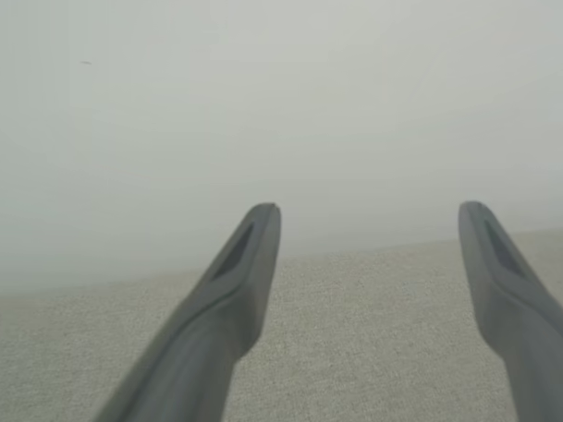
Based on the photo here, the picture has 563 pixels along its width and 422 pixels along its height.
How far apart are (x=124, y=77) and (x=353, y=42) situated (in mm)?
258

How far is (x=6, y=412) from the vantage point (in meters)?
0.301

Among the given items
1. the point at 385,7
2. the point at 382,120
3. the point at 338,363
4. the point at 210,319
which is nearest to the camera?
the point at 210,319

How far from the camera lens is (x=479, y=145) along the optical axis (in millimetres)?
610

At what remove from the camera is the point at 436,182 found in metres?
0.629

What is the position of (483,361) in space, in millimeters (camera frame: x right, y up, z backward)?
(135, -103, -292)

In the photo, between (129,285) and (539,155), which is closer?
(129,285)

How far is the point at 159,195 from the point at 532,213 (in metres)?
0.552

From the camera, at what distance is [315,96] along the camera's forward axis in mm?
559

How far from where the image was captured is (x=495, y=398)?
26.5 cm

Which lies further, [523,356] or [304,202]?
[304,202]

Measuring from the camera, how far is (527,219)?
0.673m

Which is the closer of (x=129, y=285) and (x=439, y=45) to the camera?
(x=129, y=285)

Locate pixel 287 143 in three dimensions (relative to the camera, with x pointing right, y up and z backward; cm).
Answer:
(0.8, 8.5, -58.1)

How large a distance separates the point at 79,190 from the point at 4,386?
0.299m

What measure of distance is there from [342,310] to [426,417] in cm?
11.5

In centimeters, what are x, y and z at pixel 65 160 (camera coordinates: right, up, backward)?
(-23.6, 5.8, -56.6)

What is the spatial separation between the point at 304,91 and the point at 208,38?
121 mm

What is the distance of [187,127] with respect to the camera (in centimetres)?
56.1

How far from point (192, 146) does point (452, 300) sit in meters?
0.356

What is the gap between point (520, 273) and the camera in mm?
77

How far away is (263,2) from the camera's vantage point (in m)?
0.509

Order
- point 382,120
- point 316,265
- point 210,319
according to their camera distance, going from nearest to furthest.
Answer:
point 210,319, point 316,265, point 382,120
